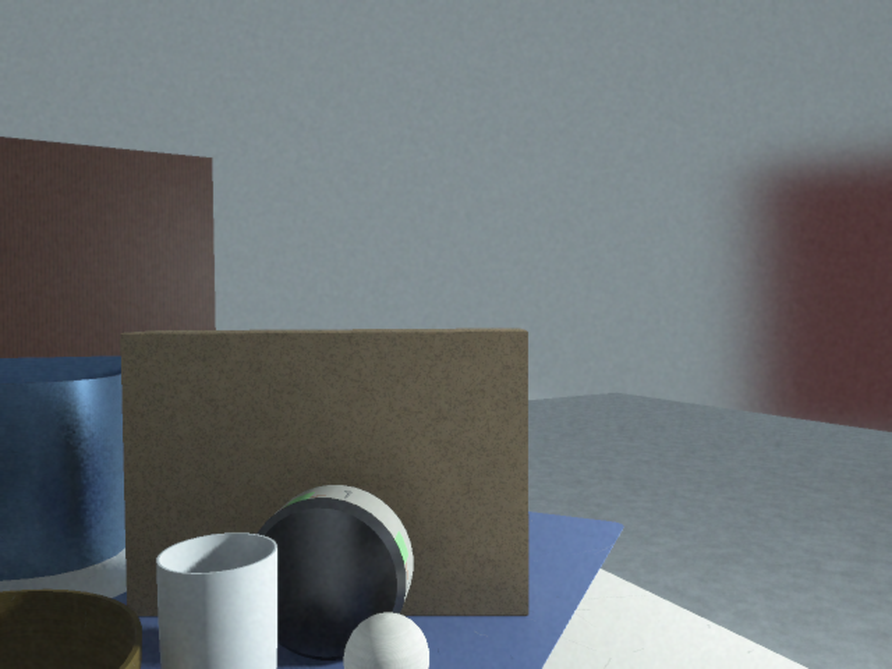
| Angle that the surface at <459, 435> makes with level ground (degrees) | 90 |
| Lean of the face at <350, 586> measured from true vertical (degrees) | 0 |
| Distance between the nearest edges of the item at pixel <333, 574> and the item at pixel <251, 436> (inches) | 0.6 |
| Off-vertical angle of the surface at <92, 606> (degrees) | 2 |
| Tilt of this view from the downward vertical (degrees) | 88 |
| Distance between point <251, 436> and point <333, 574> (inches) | 3.9 |
